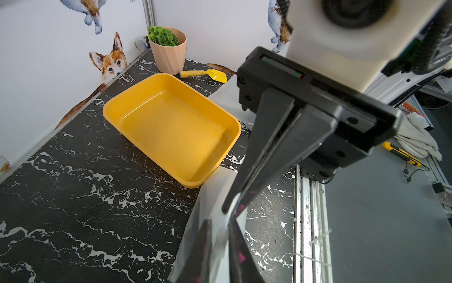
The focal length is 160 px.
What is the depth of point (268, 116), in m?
0.098
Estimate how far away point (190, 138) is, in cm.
49.7
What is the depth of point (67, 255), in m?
0.315
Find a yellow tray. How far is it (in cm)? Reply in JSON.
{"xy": [178, 127], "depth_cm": 51.1}
